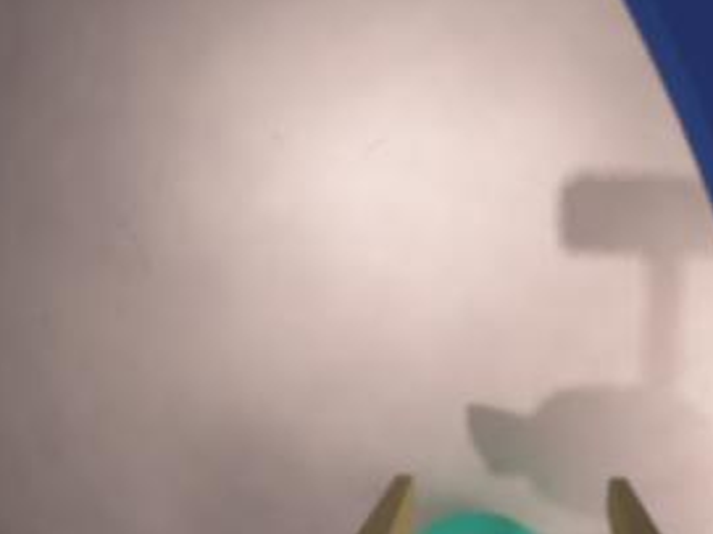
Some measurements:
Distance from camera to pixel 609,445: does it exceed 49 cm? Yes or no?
No
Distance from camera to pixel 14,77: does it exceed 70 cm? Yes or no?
No
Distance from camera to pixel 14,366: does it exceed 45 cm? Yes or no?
No
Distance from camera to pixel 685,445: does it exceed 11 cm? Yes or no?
Yes
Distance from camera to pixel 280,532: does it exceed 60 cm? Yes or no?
No
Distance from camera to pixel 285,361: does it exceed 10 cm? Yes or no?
Yes
